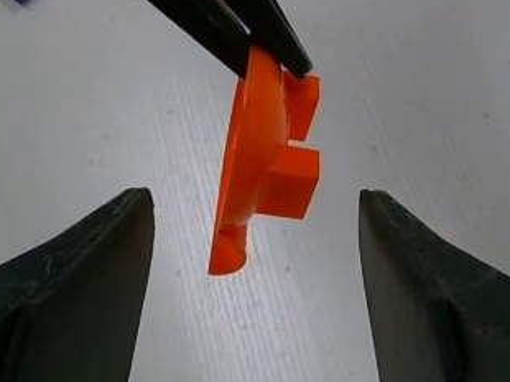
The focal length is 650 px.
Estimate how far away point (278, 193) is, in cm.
14.0
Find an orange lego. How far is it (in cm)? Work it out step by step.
Pixel: (268, 175)
Endpoints: (223, 159), (318, 172)
Span in pixels = sqrt((318 - 223)^2 + (172 - 159)^2) = 96 px
Real span ≈ 2.1 cm
Distance from the camera = focal length * real span / span in pixels = 650 * 2.1 / 96 = 14.2 cm
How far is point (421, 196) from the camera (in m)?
0.347
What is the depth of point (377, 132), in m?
0.365
